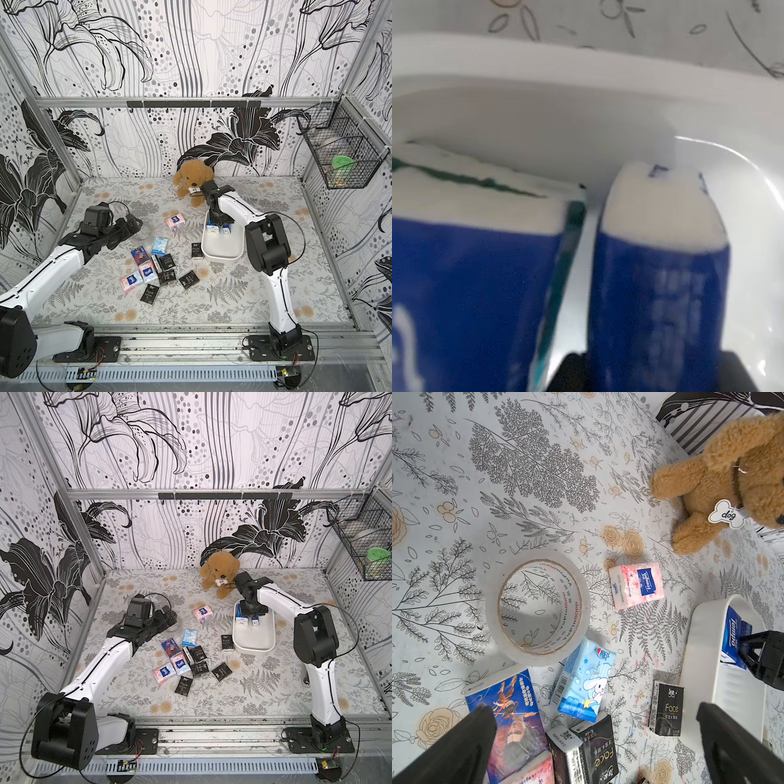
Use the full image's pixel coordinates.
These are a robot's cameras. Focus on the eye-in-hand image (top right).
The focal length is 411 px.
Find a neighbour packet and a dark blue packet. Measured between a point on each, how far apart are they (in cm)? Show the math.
Neighbour packet: at (398, 282), depth ≈ 6.5 cm
Dark blue packet: at (657, 282), depth ≈ 7.4 cm
Difference in the image plane ≈ 4.2 cm
Depth difference = 7.4 − 6.5 = 0.9 cm
Distance = √(difference in the image plane² + depth difference²) = √(4.2² + 0.9²) = 4.3 cm
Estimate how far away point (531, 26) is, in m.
0.123
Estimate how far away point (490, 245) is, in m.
0.069
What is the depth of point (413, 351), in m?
0.066
